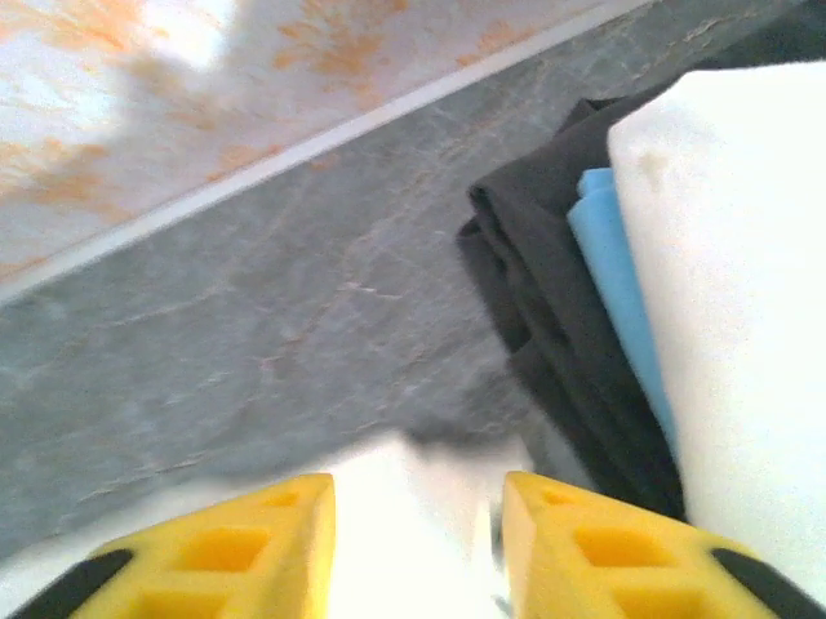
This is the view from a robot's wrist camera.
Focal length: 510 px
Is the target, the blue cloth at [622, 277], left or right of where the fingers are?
Right.
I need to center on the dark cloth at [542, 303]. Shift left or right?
Right.
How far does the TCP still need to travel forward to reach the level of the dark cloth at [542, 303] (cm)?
About 9.6 cm.
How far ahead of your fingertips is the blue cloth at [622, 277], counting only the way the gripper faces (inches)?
About 2.6 in.
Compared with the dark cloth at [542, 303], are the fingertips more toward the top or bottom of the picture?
Bottom.
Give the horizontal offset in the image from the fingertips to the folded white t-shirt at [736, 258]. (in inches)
2.8 in right.
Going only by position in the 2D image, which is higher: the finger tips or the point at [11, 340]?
The point at [11, 340].
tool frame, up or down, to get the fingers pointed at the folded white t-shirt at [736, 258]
Up.
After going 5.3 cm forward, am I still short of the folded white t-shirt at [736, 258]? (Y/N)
N.
